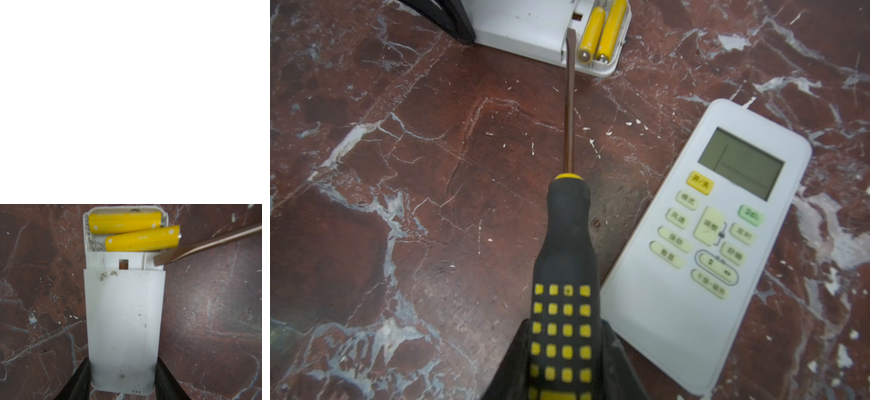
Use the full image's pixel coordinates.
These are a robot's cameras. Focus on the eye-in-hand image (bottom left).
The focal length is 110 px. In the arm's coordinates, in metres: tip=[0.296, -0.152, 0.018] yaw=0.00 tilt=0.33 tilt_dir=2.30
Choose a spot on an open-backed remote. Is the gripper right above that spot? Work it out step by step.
Open-backed remote: pixel (124, 314)
Spot straight below the gripper: (123, 365)
Gap right in the picture ~ 0.003 m
Gap up in the picture ~ 0.046 m
Picture right, in the arm's axes = (cos(yaw), sin(yaw)) = (cos(0.00), sin(0.00)) = (1.000, 0.000)
Picture up, in the arm's axes = (-sin(yaw), cos(yaw)) = (0.000, 1.000)
Move = gap right * picture right + gap up * picture up = 0.003 * (1.000, 0.000) + 0.046 * (0.000, 1.000) = (0.003, 0.046) m
Target = tip + move = (0.296, -0.152) + (0.003, 0.046) = (0.299, -0.106) m
Length of the move = sqrt(0.003**2 + 0.046**2) = 0.046 m
Lined up (within 0.02 m)? 0.046 >= 0.02, so no
